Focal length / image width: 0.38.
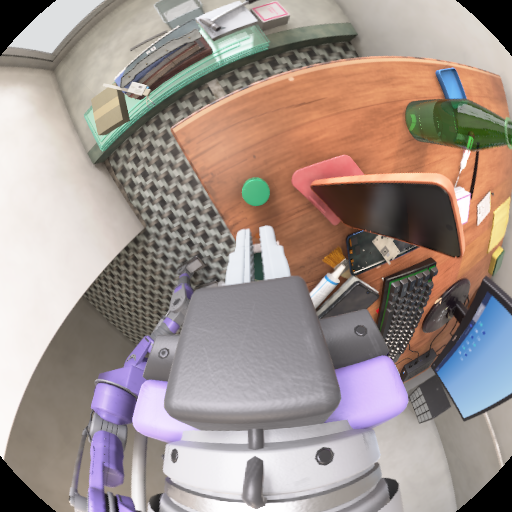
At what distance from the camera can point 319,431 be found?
0.028 meters

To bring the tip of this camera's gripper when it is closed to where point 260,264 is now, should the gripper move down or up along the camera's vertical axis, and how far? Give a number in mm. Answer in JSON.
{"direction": "down", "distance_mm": 24}

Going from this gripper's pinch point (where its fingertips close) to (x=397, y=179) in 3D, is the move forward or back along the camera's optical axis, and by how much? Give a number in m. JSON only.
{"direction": "back", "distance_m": 0.071}

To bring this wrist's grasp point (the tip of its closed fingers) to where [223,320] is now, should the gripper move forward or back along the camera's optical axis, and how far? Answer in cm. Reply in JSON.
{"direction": "back", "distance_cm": 12.7}

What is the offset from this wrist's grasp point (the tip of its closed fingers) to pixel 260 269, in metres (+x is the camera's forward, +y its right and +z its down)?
(0.003, 0.004, 0.029)

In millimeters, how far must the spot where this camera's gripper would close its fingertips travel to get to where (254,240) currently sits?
92

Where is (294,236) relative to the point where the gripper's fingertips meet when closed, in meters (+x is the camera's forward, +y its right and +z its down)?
(0.091, 0.052, -0.009)

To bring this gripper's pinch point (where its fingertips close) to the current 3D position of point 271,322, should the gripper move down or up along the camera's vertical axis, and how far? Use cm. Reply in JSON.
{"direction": "down", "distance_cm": 3.0}

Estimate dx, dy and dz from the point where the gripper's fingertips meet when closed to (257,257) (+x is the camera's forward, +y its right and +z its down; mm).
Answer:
(-3, 1, 18)

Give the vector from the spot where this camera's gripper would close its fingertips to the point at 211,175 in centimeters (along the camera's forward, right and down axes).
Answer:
(4.5, -5.2, -7.8)

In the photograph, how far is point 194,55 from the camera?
0.428 m

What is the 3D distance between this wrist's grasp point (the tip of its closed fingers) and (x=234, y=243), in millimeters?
944

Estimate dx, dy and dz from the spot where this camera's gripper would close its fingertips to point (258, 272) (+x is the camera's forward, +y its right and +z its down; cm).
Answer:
(0.5, 0.2, 3.1)

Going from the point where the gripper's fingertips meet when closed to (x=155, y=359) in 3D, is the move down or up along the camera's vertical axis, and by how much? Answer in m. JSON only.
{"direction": "down", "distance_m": 0.053}

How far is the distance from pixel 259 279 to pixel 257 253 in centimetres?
2.7

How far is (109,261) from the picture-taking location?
69.8 centimetres

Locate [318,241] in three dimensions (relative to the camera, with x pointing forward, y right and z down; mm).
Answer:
(264, 87, -20)

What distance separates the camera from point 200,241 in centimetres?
108.7
